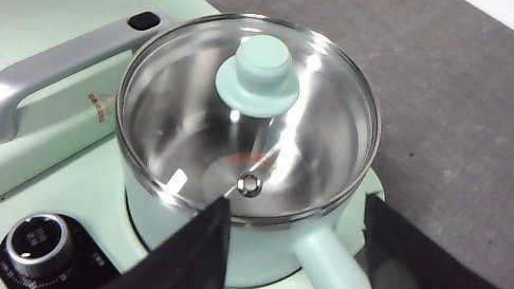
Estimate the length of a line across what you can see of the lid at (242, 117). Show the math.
True size ≈ 15.3 cm
Opposite edges: (121, 88), (376, 149)
Size in pixels = √((376 - 121)² + (149 - 88)²) = 262 px
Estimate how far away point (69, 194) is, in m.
0.320
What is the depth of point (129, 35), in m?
0.330
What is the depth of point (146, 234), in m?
0.298
